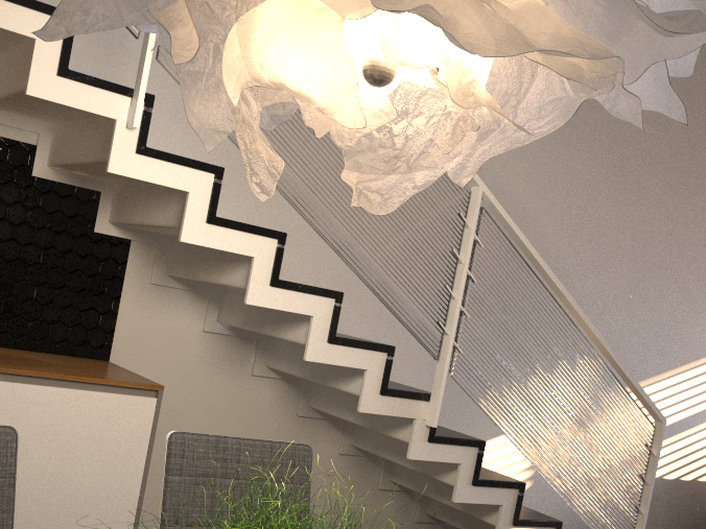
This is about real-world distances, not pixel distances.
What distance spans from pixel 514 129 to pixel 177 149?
2.70 m

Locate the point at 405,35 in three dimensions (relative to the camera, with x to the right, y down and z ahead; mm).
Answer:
(76, -333, 1386)

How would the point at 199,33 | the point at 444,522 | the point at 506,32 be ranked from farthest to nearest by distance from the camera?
the point at 444,522
the point at 199,33
the point at 506,32

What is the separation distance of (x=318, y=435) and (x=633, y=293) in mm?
2399

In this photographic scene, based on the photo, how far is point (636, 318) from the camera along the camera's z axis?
19.3ft

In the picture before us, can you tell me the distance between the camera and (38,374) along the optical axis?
3.15 m

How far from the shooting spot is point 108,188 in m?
3.86

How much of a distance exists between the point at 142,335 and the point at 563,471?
2.00 meters

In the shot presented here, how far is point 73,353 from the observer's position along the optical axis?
382 cm

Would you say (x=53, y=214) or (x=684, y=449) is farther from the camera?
(x=684, y=449)

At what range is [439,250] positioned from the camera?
3.71m

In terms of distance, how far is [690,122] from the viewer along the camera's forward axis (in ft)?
19.8

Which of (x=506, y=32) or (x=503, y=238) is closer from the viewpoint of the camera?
(x=506, y=32)

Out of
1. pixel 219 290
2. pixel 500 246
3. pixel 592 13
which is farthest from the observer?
pixel 219 290

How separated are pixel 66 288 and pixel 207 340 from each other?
709 millimetres

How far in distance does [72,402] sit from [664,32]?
8.58ft

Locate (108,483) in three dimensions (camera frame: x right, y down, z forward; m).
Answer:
(-0.90, 0.81, 3.32)

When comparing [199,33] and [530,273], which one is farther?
[530,273]

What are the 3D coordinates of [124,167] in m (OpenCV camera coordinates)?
(-0.74, -0.31, 3.00)

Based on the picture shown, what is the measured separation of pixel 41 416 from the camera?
3.17 meters

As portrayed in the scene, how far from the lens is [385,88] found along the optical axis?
160 centimetres

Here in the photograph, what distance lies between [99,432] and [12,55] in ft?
4.50

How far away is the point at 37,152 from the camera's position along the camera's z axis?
145 inches
